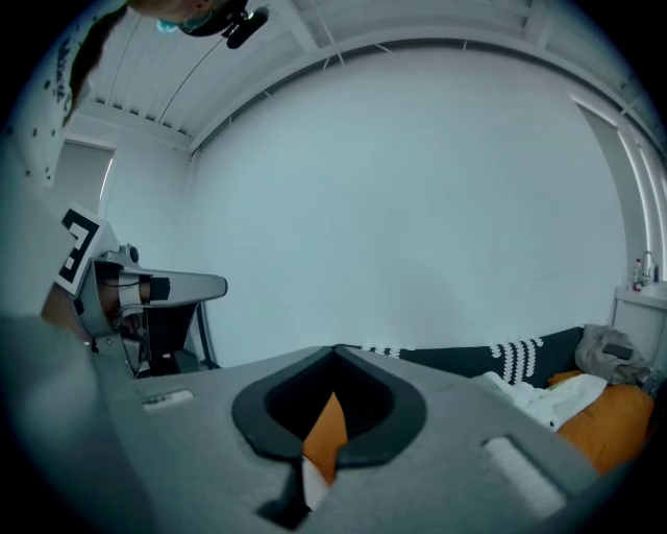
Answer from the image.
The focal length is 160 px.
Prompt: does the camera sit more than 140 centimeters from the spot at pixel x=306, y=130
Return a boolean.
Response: False

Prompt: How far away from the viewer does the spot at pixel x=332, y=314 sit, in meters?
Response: It's roughly 0.743 meters from the lens.

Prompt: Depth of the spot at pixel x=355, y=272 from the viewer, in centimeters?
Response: It's about 70.3 centimeters away.

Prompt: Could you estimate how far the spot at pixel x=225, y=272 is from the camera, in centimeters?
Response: It's 104.4 centimeters away.

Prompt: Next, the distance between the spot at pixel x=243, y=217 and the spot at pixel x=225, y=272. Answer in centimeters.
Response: Around 43.5 centimeters.

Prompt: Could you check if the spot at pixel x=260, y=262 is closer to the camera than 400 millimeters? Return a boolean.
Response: False

